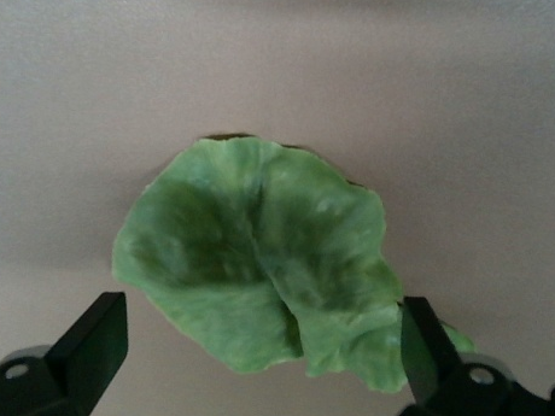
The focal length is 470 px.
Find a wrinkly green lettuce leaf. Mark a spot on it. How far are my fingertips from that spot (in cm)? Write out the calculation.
Where the fingertips would meet: at (265, 319), depth ≈ 16.4 cm
Wrinkly green lettuce leaf: at (249, 242), depth ≈ 16.5 cm
Forward = object depth − fingertip depth = 16.5 − 16.4 = 0.1 cm
Right of the fingertips ≈ -0.6 cm
Down from the fingertips ≈ -2.7 cm
Total distance = √(forward² + right² + down²) = √(0.1² + (-0.6)² + (-2.7)²) = 2.8 cm
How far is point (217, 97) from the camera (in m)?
0.155
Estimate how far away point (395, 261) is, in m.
0.181
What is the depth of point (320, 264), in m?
0.166
